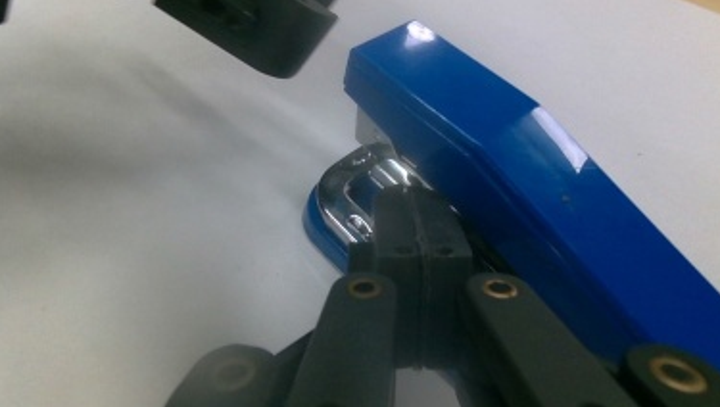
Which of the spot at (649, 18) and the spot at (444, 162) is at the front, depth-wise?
the spot at (444, 162)
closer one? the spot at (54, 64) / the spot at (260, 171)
the spot at (260, 171)
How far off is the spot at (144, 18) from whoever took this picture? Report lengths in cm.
about 20.5 centimetres
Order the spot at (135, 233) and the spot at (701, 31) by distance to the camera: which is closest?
the spot at (135, 233)
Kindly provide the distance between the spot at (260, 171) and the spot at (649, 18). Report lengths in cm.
about 22.6 centimetres
